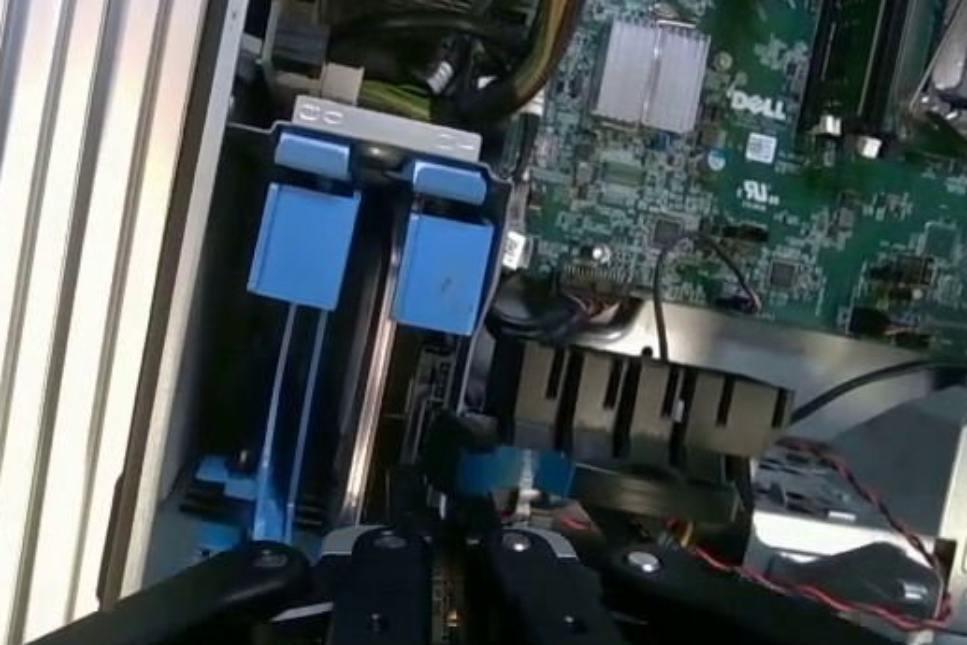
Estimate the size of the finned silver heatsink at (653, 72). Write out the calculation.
True span ≈ 4.3 cm
Endpoints: (644, 123), (663, 22)
Apparent span = √((663 - 644)² + (123 - 22)²) = 103 px
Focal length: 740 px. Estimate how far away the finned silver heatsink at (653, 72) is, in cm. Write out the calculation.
Distance from the camera = focal length · true span / apparent span = 740 · 4.3 / 103 = 30.9 cm
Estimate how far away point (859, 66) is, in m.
0.300
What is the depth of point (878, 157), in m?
0.318
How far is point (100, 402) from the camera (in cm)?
33.1
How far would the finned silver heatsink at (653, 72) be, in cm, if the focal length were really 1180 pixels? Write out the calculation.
Distance from the camera = focal length · true span / apparent span = 1180 · 4.3 / 103 = 49.3 cm
